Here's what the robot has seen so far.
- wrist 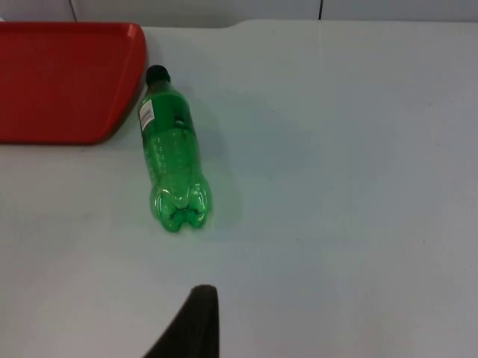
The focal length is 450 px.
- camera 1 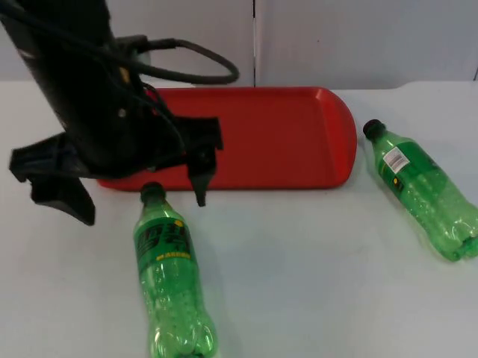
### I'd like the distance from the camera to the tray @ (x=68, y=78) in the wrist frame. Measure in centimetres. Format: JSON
{"value_cm": 63.8}

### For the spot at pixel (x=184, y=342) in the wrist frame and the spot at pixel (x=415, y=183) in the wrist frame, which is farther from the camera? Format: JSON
{"value": "spot at pixel (x=415, y=183) in the wrist frame"}

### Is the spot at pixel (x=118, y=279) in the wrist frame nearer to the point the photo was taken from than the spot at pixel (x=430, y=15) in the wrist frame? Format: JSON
{"value": true}

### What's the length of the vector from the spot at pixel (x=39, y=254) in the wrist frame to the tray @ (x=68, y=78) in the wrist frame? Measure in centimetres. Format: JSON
{"value_cm": 28.6}

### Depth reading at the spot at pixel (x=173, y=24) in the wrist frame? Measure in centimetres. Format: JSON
{"value_cm": 75.6}

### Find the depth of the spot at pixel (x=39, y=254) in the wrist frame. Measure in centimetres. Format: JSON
{"value_cm": 46.0}

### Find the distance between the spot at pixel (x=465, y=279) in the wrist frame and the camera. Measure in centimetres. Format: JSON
{"value_cm": 43.6}

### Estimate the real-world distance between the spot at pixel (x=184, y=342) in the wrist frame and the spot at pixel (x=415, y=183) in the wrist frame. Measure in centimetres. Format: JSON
{"value_cm": 47.9}

